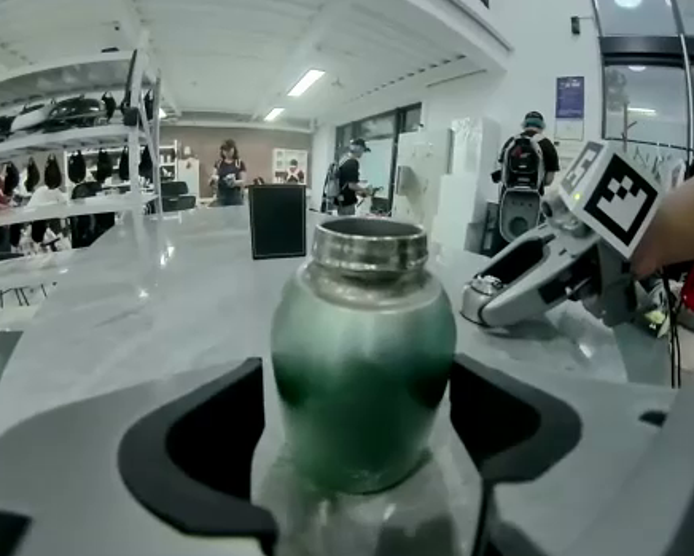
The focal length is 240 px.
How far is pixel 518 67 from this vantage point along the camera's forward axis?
169.4cm

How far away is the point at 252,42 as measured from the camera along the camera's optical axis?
2045 millimetres

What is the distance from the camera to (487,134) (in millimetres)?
2119

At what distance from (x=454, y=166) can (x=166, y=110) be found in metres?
5.973

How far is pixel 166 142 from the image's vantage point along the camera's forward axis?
4.271 m

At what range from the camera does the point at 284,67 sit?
2.577 m

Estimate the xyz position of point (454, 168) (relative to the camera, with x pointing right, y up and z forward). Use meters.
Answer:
(1.292, 1.299, 2.518)

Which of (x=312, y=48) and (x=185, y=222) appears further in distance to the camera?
(x=312, y=48)

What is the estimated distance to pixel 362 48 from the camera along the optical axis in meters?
2.267

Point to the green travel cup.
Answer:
(363, 357)

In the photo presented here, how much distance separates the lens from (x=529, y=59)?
1.551 meters

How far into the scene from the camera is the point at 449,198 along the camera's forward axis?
2577 millimetres

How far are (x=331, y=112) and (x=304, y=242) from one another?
6160 millimetres

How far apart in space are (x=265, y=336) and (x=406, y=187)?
132.99 inches

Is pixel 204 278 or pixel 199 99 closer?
pixel 204 278

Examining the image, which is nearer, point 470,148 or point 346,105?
point 470,148

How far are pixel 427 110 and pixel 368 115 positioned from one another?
74.02 inches

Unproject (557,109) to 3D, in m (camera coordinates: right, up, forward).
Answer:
(2.144, 1.641, 1.543)
